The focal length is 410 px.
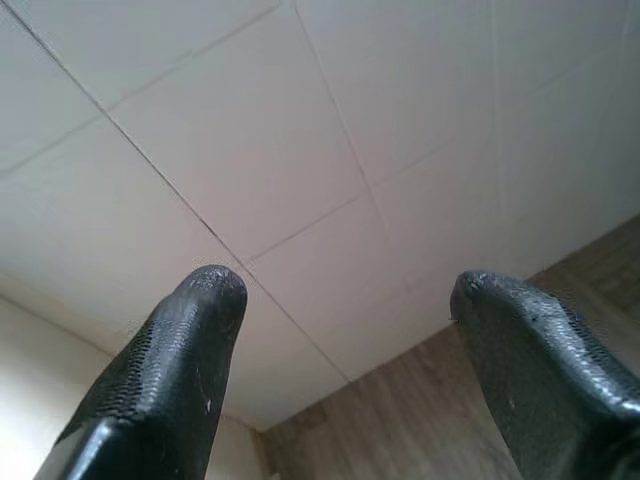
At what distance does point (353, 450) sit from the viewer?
793mm

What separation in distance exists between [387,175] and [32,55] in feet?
1.232

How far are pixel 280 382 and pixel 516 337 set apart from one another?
76.4 cm

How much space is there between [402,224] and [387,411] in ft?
1.412

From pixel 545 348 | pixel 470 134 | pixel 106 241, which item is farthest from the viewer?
pixel 470 134

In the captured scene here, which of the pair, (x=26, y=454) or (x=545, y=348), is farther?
(x=26, y=454)

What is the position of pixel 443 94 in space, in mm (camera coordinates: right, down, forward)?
(140, -168, 468)

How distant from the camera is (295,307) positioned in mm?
636

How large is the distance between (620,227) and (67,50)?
3.326 feet

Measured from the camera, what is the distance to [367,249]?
0.599m

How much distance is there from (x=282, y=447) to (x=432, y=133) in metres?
0.691

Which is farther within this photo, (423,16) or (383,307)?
(383,307)

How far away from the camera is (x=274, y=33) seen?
1.184 feet

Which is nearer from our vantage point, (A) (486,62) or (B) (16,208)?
(B) (16,208)

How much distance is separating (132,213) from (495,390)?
1.383 feet

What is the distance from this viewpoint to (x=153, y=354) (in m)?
0.061

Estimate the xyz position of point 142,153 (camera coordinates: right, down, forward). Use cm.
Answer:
(-17.3, -8.3, 39.0)

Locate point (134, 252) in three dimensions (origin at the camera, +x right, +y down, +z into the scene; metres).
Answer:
(-0.213, 0.015, 0.459)

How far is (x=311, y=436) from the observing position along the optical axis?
32.85 inches

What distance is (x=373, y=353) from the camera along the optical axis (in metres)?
0.833

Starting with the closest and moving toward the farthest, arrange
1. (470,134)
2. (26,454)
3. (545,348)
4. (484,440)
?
(545,348), (26,454), (470,134), (484,440)

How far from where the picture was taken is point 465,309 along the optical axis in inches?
3.68

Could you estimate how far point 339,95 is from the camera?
0.423m
